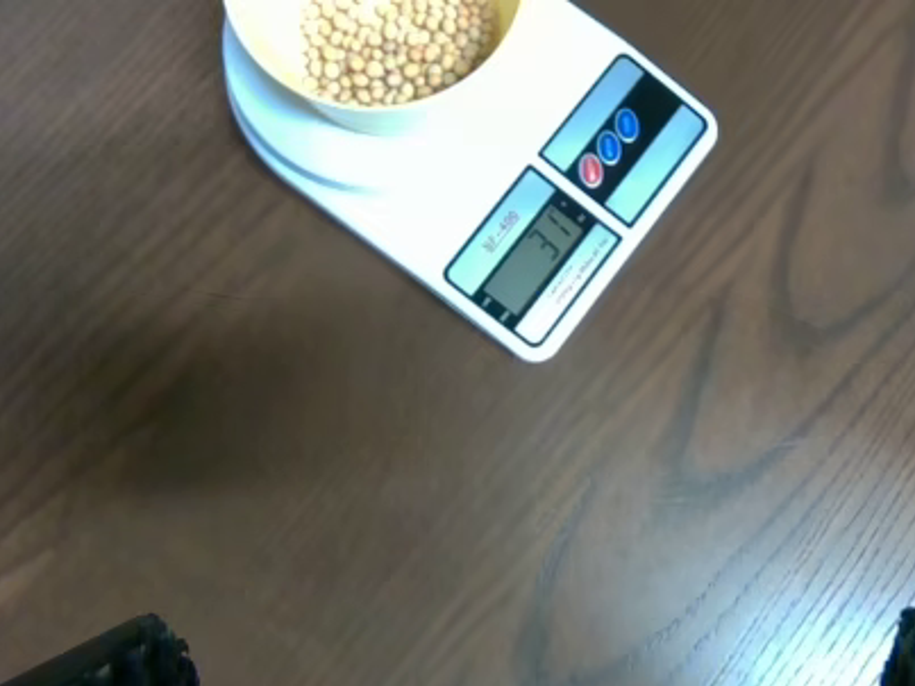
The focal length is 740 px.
My fingers vs the scale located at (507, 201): how far apart, left to right? Tell me briefly.
=> 1.7 cm left, approximately.
So is the bowl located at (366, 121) left of the fingers, or right of them? Tell me briefly.
=> Left, that's it.
gripper pushed 70 cm where it points... still short of the scale? Reply YES or NO.
=> NO
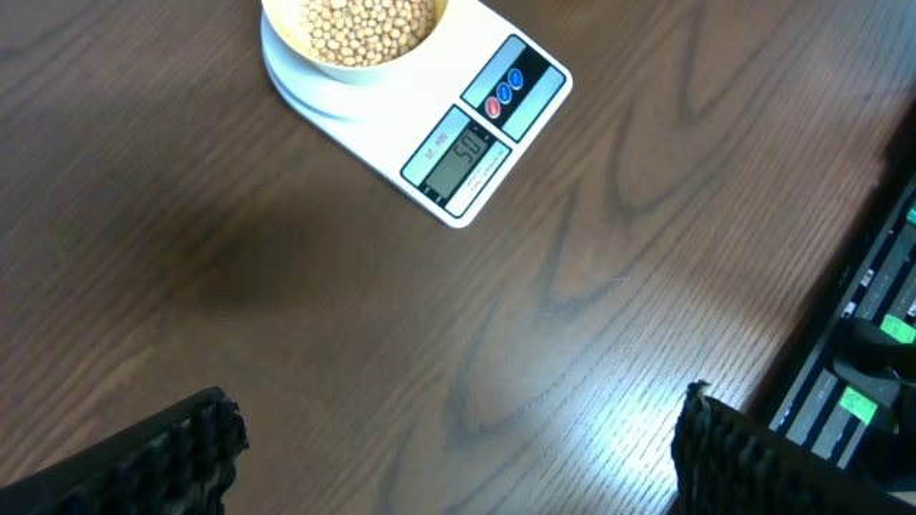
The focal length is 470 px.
My fingers vs the scale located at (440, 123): how far apart, left to right? Tell me briefly.
=> 1.7 cm left, approximately.
gripper pushed 14 cm where it points... still short of the scale? Reply YES or NO.
=> YES
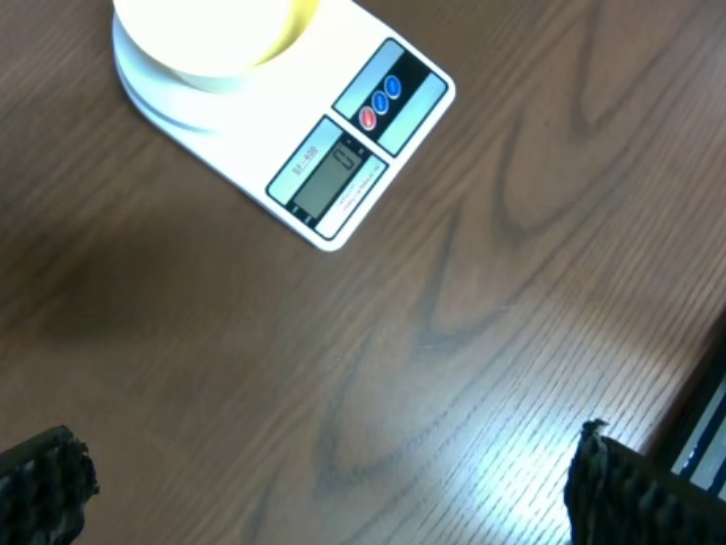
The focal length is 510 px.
My fingers vs the scale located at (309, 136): how far apart, left to right? Tell me briefly.
=> 1.6 cm left, approximately.
gripper pushed 15 cm where it points... still short of the scale? Reply YES or NO.
=> YES
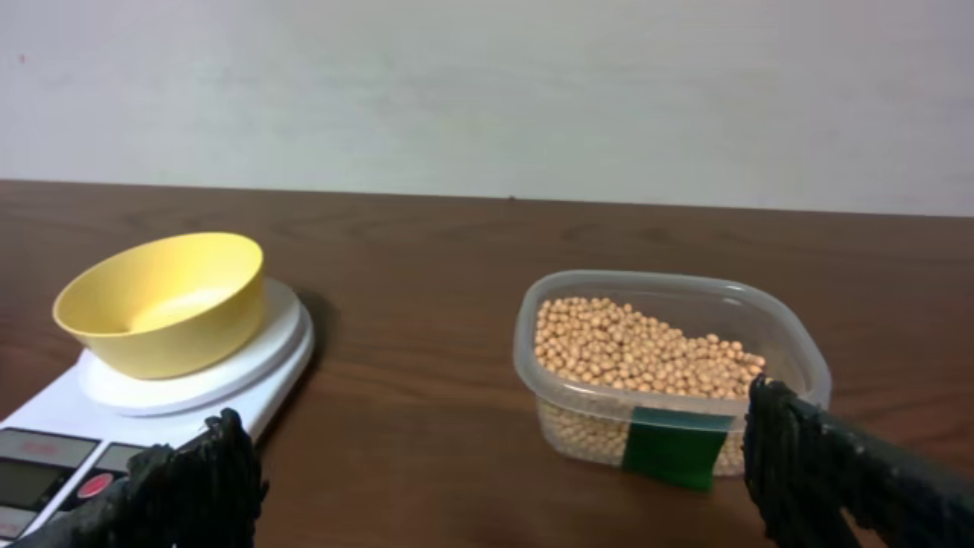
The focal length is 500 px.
My fingers vs the bowl located at (160, 309): how far apart, left to right? Tell me briefly.
=> 23.3 cm left, approximately.
gripper pushed 9 cm where it points... still short of the scale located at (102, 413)? Reply YES or NO.
=> YES
